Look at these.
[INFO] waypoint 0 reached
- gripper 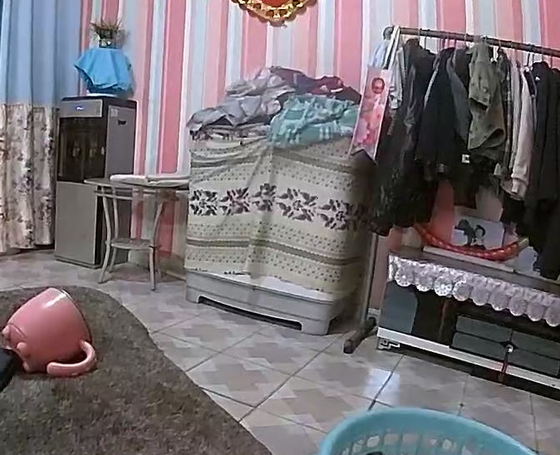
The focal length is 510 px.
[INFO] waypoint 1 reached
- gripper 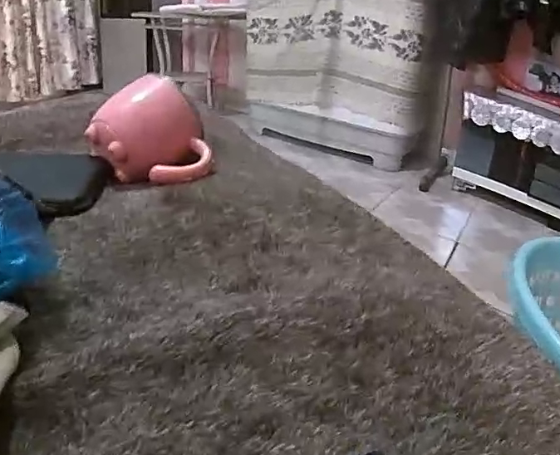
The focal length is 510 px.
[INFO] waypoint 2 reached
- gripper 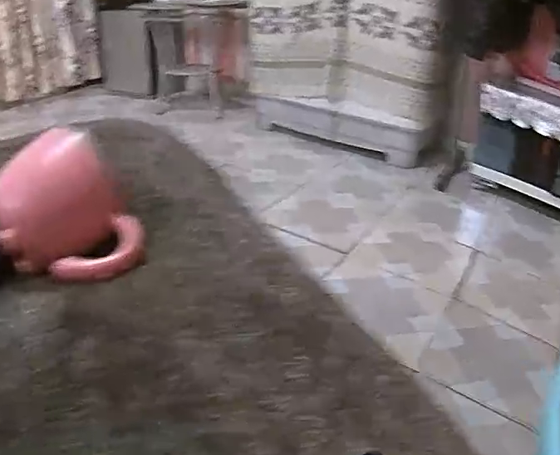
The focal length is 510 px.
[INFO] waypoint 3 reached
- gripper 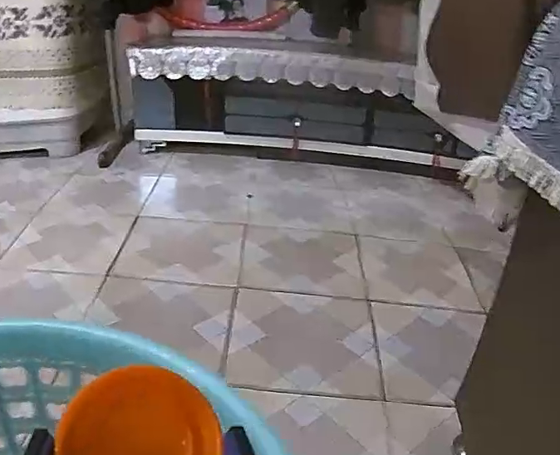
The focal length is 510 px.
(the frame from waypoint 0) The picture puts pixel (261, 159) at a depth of 2.2 m.
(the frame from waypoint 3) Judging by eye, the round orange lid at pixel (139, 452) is 0.1 m from the camera.
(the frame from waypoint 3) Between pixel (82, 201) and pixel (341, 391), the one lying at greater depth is pixel (82, 201).
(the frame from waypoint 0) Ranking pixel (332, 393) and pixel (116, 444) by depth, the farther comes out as pixel (332, 393).
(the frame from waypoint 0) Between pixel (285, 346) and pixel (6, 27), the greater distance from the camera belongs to pixel (6, 27).
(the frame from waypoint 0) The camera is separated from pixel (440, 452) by 0.5 m.
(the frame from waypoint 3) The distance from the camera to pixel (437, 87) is 1.5 m.
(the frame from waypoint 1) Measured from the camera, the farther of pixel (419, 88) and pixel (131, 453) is pixel (419, 88).
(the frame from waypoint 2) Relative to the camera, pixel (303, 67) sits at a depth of 2.0 m.
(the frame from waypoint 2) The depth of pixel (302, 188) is 1.7 m.
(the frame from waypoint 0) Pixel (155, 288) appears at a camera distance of 2.6 m.
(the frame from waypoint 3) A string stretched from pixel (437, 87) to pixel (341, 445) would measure 1.1 m.
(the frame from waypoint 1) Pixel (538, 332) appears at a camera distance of 0.3 m.
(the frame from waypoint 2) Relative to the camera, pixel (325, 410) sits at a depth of 0.2 m.
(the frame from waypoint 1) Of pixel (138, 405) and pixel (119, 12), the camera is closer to pixel (138, 405).
